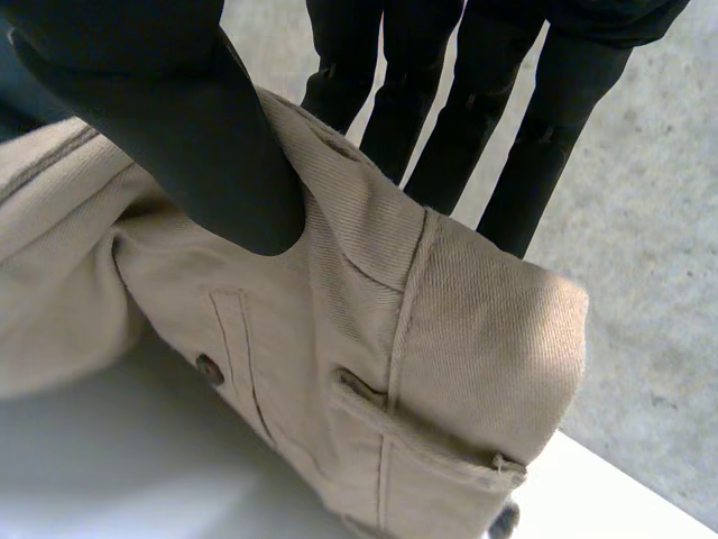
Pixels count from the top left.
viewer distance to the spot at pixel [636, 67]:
50.0 centimeters
